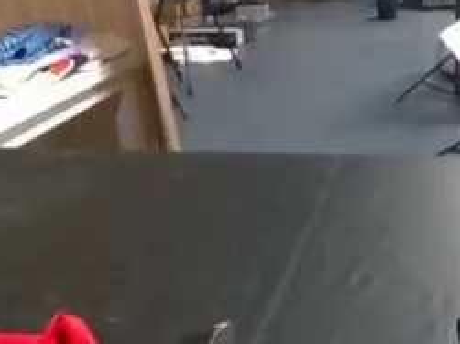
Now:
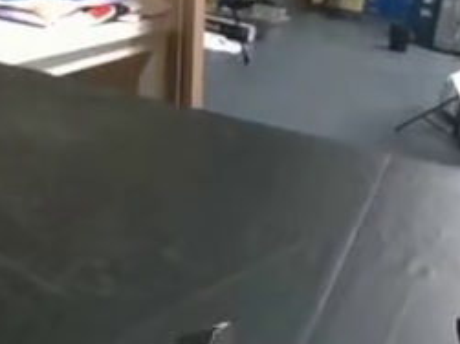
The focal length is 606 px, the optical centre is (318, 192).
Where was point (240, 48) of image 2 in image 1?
[231, 54]
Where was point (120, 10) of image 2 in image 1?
[79, 60]
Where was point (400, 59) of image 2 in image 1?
[392, 26]
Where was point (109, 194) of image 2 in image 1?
[56, 267]
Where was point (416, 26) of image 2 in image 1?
out of view
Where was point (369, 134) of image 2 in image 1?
[372, 111]
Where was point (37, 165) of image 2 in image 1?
out of view
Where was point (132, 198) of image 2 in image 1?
[79, 266]
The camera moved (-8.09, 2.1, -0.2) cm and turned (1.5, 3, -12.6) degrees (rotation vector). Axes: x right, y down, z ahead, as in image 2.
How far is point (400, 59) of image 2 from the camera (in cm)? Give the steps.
Same point in image 1: (392, 26)
Lens distortion: small
Corrected for the turn = (392, 26) rotated by (-1.5, -3, 12.6) degrees = (392, 60)
Disparity in x = 392 - 400 = -8 px, too small to triangulate
Estimated depth: about 536.1 cm
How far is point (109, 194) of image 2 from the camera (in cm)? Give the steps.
Same point in image 1: (56, 267)
Lens distortion: small
Corrected for the turn = (56, 267) rotated by (-1.5, -3, 12.6) degrees = (5, 221)
Disparity in x = 5 - 109 = -104 px
Pixels from centre = 5 - 318 = -313 px
Depth = (focal length * move right - pixels from centre * move ahead) / disparity = (606 * (-8.09) - (-313) * (-0.2)) / (-104) = (-4902.54 - 62.6) / (-104) = -4965.14 / (-104) = 47.7 cm
